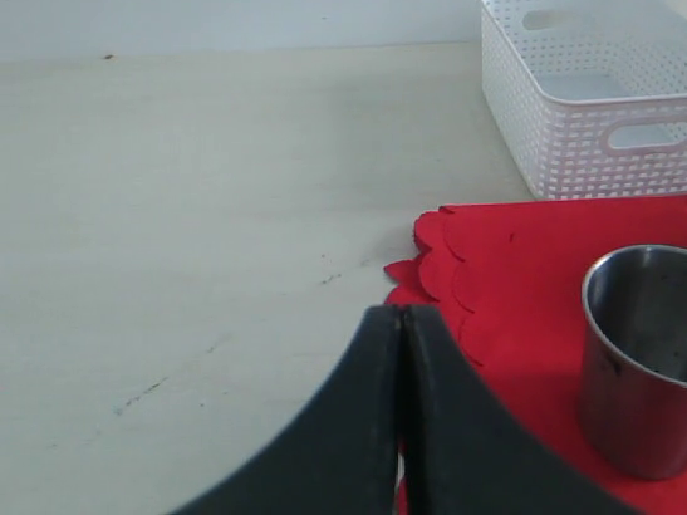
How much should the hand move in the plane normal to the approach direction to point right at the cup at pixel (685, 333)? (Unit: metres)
Go 0.131 metres right and 0.094 metres down.

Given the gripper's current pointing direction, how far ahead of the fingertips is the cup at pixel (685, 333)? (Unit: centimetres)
Roughly 14.7 centimetres.

